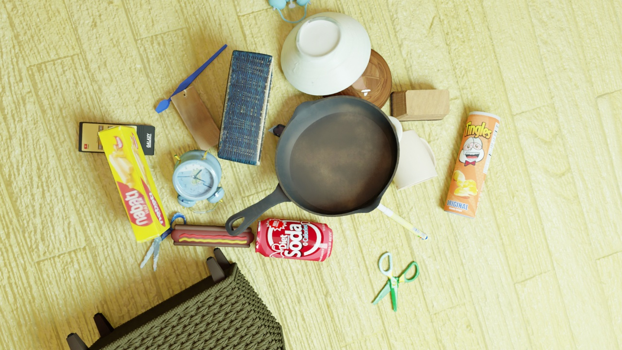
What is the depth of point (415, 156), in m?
0.849
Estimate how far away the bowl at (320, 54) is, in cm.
82.8
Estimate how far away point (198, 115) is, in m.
0.825
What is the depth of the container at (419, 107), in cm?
89.4
